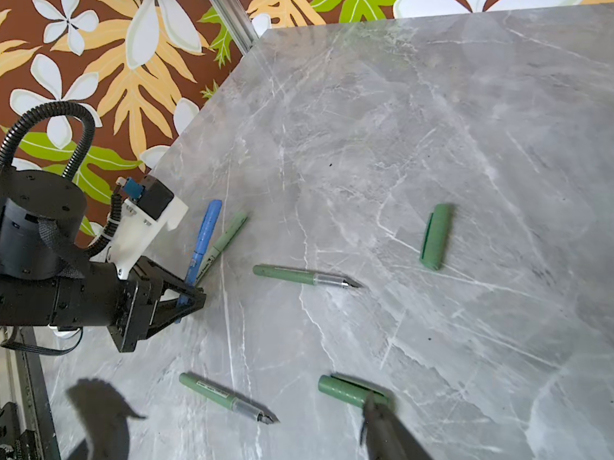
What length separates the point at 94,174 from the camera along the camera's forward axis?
652mm

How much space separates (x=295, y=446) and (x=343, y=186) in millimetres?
249

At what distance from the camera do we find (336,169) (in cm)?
44.7

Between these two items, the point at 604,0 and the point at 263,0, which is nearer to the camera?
the point at 604,0

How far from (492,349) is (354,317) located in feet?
0.337

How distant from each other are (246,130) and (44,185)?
1.218 ft

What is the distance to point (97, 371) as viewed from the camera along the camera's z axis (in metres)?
0.446

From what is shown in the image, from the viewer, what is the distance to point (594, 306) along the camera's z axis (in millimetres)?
279

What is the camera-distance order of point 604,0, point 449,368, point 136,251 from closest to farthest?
point 449,368, point 136,251, point 604,0

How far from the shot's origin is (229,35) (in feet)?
2.534

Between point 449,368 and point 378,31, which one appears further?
point 378,31

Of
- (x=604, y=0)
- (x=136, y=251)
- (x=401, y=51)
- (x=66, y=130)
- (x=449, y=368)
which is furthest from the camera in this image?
(x=66, y=130)

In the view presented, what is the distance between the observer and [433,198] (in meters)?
0.371

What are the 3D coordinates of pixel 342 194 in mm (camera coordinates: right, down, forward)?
(36, -38, 421)

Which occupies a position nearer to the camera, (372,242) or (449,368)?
(449,368)

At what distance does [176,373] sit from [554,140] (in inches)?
16.39

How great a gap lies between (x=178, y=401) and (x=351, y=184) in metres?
0.288

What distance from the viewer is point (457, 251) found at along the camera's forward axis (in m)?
0.335

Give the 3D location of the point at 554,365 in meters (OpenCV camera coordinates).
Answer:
(0.154, 0.081, 0.269)

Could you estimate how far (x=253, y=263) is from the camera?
42.7 centimetres

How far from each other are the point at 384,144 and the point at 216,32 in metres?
0.519

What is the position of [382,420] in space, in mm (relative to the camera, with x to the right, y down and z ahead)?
(17, 42, 93)

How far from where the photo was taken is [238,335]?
38.2cm
